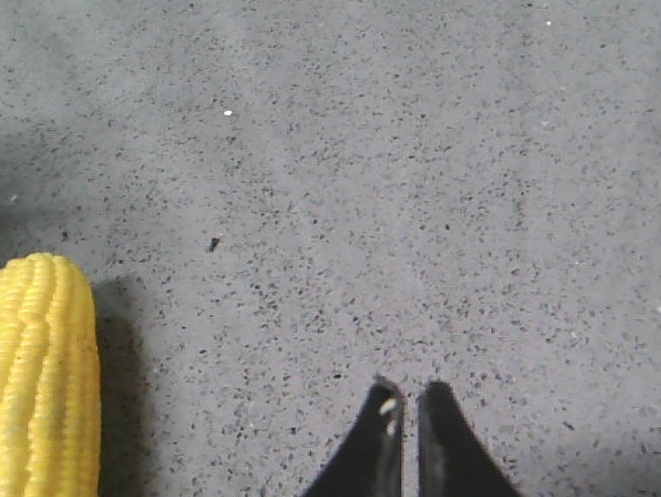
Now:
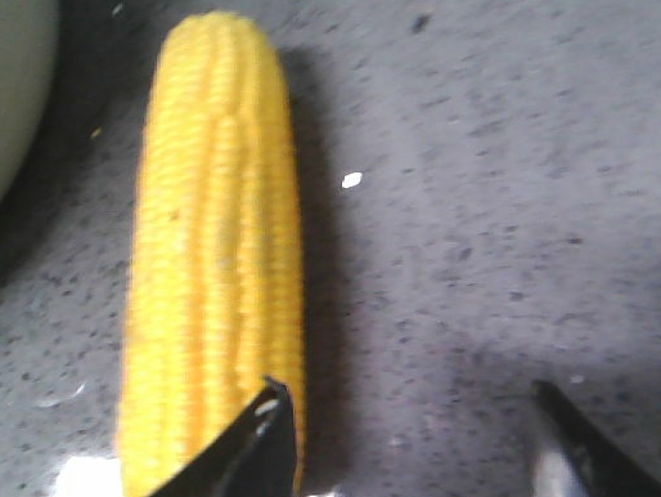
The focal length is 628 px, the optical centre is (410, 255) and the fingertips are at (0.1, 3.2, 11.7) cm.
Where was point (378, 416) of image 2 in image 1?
out of view
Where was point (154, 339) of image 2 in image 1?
out of view
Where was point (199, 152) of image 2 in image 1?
[6, 350]
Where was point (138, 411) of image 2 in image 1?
out of view
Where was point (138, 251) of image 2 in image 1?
out of view
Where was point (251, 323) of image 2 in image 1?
[34, 478]
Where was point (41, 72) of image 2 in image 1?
out of view
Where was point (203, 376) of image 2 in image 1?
out of view
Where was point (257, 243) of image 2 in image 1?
[48, 414]
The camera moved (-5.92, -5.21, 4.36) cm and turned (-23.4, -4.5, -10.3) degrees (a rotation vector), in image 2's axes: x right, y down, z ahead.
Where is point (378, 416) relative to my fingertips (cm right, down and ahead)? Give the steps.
Same point in image 1: out of view, so can't triangulate
Depth ~ 19.0 cm
Right of the camera = (x - centre x) * depth / focal length = (378 - 410) * 19.0 / 628 = -1.0 cm
Down from the camera = (y - centre y) * depth / focal length = (416 - 255) * 19.0 / 628 = 4.9 cm
From the fingertips = (right, down, depth) - fingertips = (-1.0, 4.9, 19.0) - (0.1, 3.2, 11.7) = (-1.1, 1.7, 7.3) cm
Between the fingers? no
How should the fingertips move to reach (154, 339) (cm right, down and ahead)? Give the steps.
Same point in image 1: out of view, so can't triangulate
Depth ~ 15.8 cm
Right of the camera = (x - centre x) * depth / focal length = (154 - 410) * 15.8 / 628 = -6.4 cm
Down from the camera = (y - centre y) * depth / focal length = (339 - 255) * 15.8 / 628 = 2.1 cm
From the fingertips = (right, down, depth) - fingertips = (-6.4, 2.1, 15.8) - (0.1, 3.2, 11.7) = (-6.5, -1.1, 4.1) cm
Between the fingers? no
